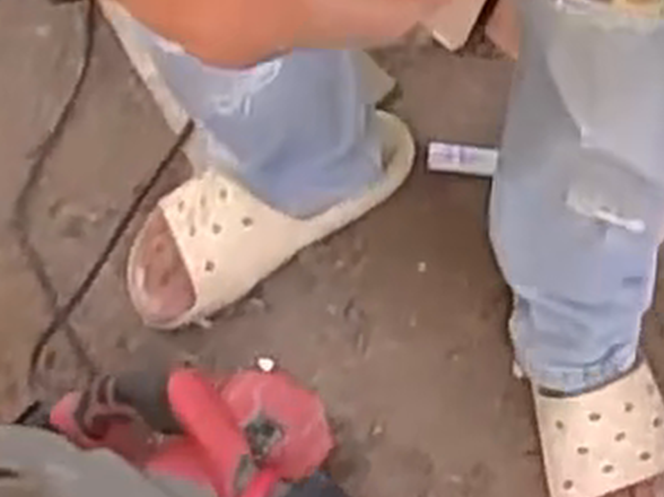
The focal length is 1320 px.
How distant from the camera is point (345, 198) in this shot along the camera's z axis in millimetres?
1072

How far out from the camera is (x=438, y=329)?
1.12m

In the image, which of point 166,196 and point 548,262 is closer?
point 548,262

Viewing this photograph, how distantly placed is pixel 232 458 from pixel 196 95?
0.836 ft

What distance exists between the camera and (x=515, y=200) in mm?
857

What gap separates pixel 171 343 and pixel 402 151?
0.824 ft

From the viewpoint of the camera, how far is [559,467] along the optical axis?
1.00 m

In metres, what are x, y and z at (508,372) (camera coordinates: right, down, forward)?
(0.148, 0.104, 1.095)

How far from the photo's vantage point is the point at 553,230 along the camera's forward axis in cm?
85.6

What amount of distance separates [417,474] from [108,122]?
42.1 cm

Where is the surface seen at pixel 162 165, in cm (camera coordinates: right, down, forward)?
(-14.8, -7.3, 119.6)

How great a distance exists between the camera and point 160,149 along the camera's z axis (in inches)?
47.15

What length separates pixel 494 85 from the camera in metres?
1.14

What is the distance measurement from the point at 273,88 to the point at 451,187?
0.943 ft

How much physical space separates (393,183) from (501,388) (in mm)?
195

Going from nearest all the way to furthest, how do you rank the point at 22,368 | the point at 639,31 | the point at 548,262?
the point at 639,31 < the point at 548,262 < the point at 22,368

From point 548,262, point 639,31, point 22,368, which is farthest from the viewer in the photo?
point 22,368

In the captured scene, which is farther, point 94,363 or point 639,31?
point 94,363

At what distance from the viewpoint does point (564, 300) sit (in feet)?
2.99

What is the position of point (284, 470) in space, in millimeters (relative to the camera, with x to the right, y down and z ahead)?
(-34, 163, 983)

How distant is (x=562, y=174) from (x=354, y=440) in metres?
0.37

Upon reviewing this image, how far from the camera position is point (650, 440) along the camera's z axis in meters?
0.99
